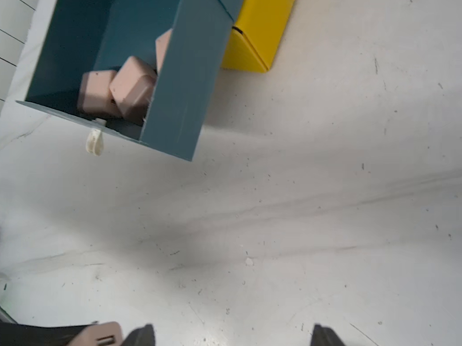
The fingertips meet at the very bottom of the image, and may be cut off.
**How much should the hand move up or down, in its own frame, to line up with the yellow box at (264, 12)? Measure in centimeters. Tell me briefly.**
It's 9.0 cm up.

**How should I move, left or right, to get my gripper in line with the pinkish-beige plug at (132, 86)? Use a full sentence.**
Measured against the claw, the pinkish-beige plug at (132, 86) lies left.

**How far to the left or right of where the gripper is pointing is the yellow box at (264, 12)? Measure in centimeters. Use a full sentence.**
The left/right gap between the gripper fingers and the yellow box at (264, 12) measures 2.8 cm right.

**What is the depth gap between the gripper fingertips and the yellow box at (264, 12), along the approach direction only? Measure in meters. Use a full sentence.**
Moving straight along its axis, the tool tip reaches the level of the yellow box at (264, 12) after 0.249 m.

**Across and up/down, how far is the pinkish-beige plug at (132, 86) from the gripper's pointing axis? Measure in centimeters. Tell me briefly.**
The gripper should go 9.0 cm left and 3.5 cm up.

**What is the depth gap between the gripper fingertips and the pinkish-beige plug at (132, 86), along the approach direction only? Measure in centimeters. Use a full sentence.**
The along-axis distance from the fingertips to the pinkish-beige plug at (132, 86) works out to 20.2 cm.

